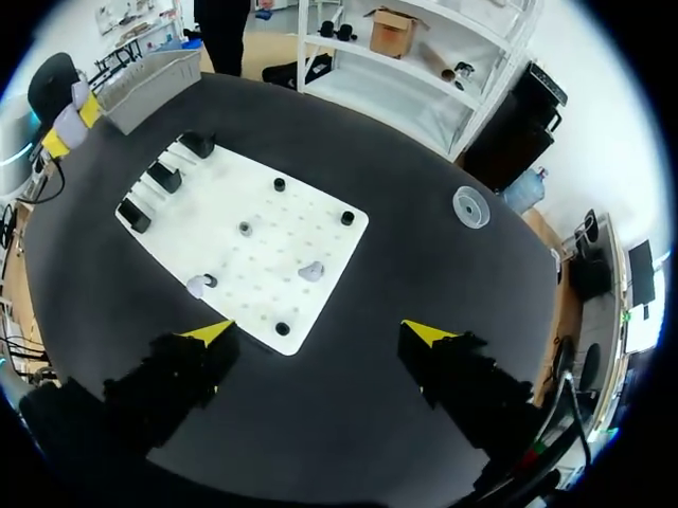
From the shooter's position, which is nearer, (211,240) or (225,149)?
(211,240)

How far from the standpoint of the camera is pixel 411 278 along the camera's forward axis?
0.716 feet

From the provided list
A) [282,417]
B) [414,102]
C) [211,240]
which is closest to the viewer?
[282,417]

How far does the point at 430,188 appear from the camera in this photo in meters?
0.27

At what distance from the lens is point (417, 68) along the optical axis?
79.5 centimetres

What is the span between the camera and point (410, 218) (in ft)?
0.80

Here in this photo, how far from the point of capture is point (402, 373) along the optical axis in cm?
18.3

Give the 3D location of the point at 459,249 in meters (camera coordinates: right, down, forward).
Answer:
(0.161, 0.003, 0.238)

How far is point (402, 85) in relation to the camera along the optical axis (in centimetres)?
133.5

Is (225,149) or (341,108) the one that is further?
(341,108)

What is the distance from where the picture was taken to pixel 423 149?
0.966 feet

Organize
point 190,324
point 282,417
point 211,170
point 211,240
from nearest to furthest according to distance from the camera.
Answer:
point 282,417, point 190,324, point 211,240, point 211,170

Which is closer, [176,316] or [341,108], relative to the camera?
[176,316]

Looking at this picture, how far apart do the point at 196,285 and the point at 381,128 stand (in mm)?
319

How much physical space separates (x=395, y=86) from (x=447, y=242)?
174.4cm

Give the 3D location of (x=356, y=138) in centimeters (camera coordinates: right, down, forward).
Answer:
(4.2, -15.2, 28.5)

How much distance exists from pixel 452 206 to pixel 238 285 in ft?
0.89

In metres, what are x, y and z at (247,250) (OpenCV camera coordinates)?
(-0.075, 0.003, 0.206)

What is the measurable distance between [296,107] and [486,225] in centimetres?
33.7

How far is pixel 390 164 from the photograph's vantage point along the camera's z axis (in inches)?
10.73

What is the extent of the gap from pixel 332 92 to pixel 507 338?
5.266 ft

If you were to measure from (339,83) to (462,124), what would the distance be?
0.96 metres

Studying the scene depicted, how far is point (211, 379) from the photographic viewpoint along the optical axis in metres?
0.07
